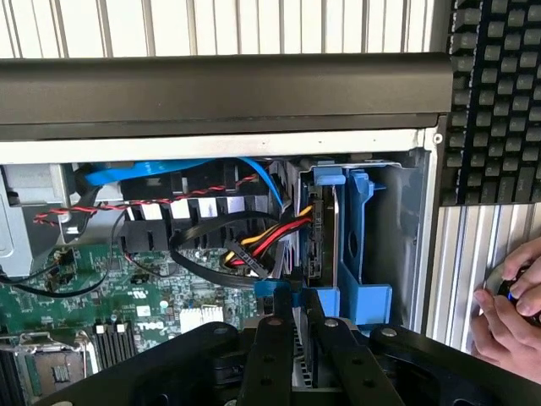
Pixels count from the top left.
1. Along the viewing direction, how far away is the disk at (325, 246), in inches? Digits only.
7.9
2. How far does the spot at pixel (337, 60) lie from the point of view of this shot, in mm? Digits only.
163
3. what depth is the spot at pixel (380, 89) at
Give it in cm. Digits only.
16.3
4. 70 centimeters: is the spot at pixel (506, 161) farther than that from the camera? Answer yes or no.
No.
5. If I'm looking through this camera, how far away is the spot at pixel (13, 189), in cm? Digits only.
23.1
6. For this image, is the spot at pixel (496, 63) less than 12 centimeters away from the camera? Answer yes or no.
No.
